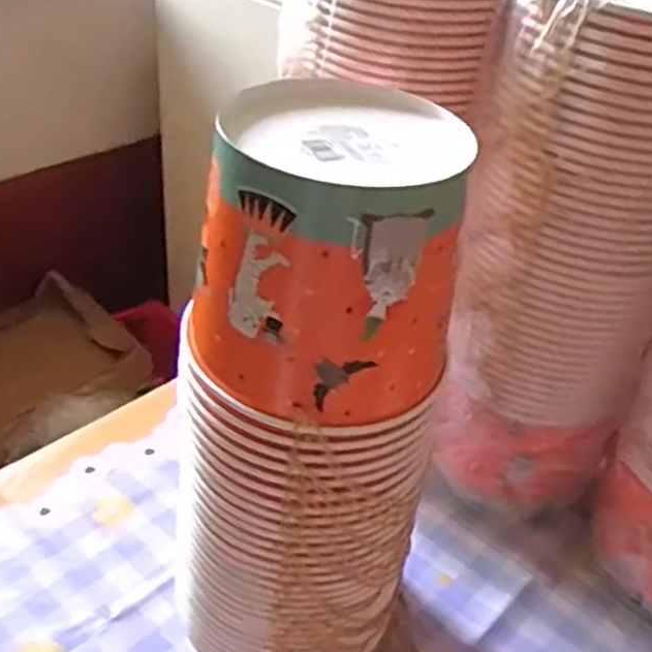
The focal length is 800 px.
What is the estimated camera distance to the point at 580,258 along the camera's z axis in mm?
563

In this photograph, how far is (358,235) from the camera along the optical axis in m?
0.371

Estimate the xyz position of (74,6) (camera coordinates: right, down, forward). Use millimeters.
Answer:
(-341, -433, 1088)

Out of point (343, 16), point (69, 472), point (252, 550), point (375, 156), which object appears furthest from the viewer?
point (69, 472)

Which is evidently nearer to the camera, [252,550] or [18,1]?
[252,550]

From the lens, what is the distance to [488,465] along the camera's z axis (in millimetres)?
672

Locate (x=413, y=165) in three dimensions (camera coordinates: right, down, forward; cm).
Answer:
(4.4, -8.1, 40.8)

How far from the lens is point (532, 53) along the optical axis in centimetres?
50.0

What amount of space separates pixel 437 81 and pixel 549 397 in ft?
0.831

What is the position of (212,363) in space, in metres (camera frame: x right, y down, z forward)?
(-0.062, 0.020, 0.432)

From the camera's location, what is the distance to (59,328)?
123.3cm

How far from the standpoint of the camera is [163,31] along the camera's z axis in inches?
43.97

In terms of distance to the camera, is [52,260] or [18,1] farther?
[52,260]

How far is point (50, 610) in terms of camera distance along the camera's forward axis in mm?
592

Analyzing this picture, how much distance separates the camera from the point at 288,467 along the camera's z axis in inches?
17.39

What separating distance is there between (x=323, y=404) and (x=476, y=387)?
0.834ft

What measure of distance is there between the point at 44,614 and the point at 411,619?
281 mm

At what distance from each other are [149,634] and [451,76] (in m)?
0.465

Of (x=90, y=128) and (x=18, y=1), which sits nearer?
(x=18, y=1)

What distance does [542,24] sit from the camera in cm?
49.2

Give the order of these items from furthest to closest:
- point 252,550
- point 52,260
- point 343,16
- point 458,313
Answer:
1. point 52,260
2. point 458,313
3. point 343,16
4. point 252,550

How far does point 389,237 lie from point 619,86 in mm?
212

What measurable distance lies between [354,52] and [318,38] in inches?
1.10
